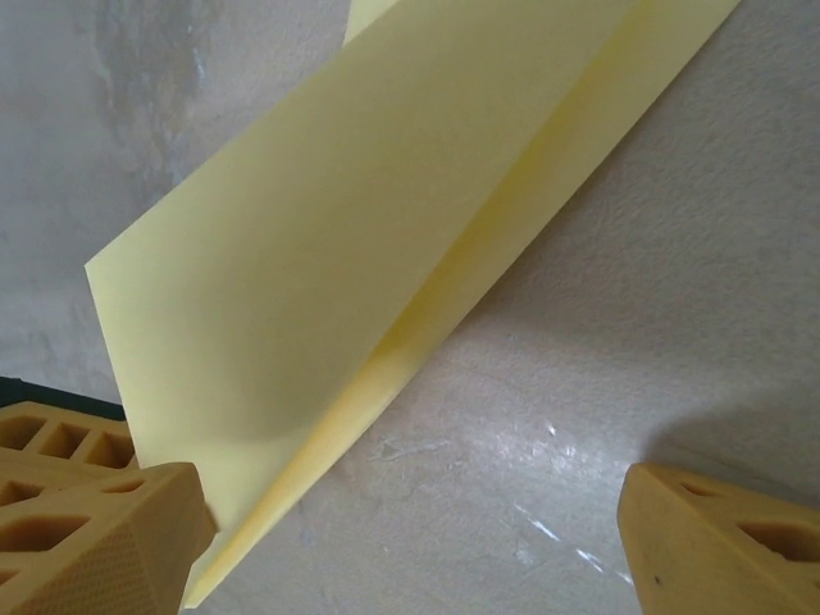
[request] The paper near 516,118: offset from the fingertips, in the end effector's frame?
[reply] right by 17 millimeters / up by 63 millimeters / forward by 19 millimeters
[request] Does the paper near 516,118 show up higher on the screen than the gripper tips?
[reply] yes
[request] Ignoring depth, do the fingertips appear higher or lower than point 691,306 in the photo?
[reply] lower
